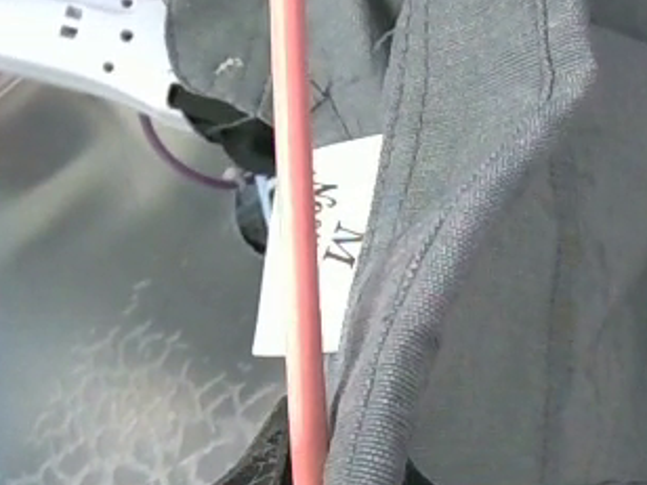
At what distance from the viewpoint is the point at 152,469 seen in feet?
1.881

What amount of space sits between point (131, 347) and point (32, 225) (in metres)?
0.177

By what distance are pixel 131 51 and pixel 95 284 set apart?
28.3cm

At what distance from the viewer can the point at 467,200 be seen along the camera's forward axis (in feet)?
0.307

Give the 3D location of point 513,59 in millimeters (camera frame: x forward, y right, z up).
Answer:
(101, 23, 22)

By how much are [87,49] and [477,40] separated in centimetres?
34.5

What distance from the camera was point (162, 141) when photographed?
0.643 metres

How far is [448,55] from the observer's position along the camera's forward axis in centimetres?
11.1

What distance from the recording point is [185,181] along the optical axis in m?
0.621

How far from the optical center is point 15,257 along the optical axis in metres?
0.724

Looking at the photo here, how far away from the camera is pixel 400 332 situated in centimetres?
8.5

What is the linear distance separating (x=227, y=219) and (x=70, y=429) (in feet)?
0.687

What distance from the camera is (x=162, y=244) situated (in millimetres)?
620

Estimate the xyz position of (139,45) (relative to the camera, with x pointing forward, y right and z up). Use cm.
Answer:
(41.5, -9.0, 9.7)

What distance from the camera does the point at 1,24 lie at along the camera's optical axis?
0.419m

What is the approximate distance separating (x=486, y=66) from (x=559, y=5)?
12 mm

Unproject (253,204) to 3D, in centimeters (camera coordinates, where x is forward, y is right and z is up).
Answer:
(57.6, -4.8, 2.5)
